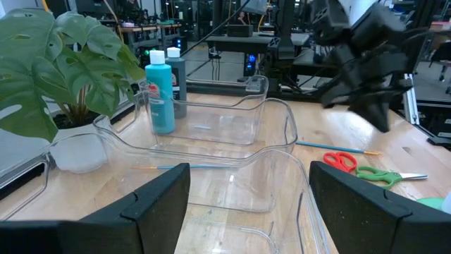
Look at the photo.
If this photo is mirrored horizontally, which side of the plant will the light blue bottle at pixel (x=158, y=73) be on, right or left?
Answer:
left
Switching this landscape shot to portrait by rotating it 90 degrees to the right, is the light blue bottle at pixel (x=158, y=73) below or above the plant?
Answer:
below
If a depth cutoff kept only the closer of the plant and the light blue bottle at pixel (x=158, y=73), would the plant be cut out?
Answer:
no
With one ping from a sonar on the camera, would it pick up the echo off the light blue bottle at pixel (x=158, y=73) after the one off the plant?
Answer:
yes
